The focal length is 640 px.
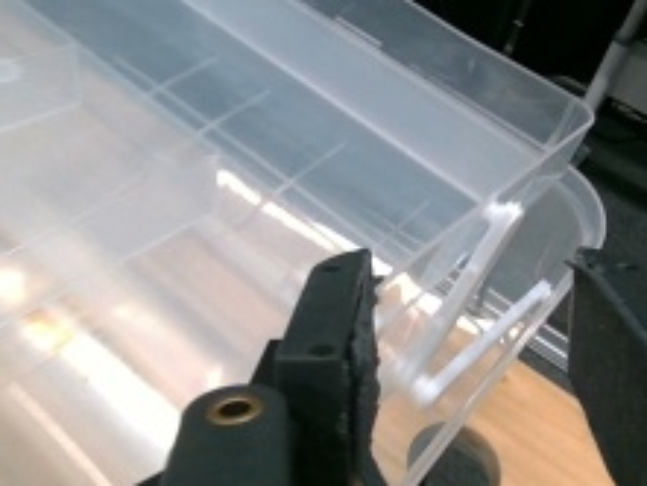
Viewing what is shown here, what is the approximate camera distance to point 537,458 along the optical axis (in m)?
0.326

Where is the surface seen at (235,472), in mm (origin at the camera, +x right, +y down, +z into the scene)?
(-8, 22, 61)

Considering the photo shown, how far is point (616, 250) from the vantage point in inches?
56.76

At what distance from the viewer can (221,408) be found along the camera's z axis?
72 mm

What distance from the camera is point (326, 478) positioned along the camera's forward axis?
0.250 ft

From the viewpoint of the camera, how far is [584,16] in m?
1.709

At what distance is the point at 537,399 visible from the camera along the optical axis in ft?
1.153

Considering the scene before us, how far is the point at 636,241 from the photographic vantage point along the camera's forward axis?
1.476m

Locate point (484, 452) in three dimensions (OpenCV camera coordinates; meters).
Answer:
(0.086, 0.111, 0.326)

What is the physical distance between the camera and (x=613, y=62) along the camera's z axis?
1.389 meters

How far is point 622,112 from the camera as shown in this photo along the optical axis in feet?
6.087

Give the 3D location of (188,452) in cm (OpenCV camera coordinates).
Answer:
(-1.3, 2.1, 6.5)
